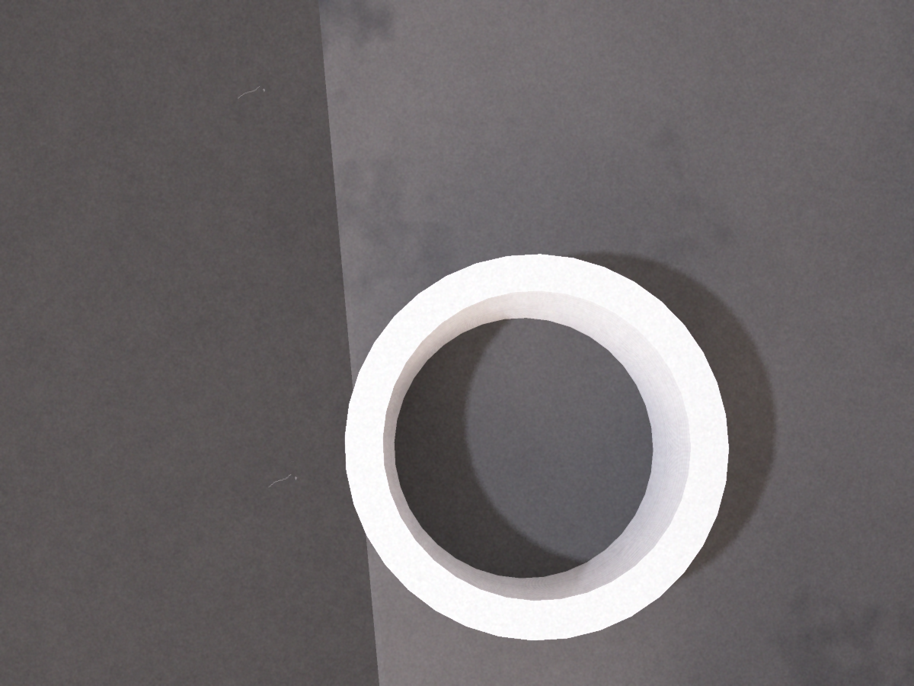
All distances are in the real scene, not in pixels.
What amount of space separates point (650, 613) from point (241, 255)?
0.711 metres

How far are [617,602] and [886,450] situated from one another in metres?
0.107

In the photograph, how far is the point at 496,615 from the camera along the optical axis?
24.4 cm

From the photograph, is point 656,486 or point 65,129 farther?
point 65,129

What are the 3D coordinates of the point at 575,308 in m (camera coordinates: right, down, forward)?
(0.032, -0.009, 0.269)

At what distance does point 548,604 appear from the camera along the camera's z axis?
0.801 ft

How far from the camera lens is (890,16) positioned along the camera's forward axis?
0.312 m

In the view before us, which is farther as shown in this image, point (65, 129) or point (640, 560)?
point (65, 129)

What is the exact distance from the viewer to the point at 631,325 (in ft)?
0.830

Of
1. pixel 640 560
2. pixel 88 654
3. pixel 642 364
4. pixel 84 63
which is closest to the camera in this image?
pixel 640 560

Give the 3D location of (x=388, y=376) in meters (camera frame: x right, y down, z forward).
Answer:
(-0.017, 0.008, 0.250)

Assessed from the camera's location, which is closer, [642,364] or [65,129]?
[642,364]

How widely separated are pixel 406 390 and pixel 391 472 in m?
0.032

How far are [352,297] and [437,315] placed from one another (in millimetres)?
56

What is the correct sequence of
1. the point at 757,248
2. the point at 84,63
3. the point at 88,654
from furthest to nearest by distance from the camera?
the point at 84,63 > the point at 88,654 > the point at 757,248

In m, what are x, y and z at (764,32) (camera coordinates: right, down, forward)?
(0.095, -0.096, 0.311)

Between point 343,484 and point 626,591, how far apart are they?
68.5 cm

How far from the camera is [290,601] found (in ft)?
2.948

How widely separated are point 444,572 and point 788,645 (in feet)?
0.369

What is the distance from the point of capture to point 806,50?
12.23 inches

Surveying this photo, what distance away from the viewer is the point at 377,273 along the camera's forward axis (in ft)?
0.992

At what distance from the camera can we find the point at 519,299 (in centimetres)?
26.5

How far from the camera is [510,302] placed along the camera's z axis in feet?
0.882
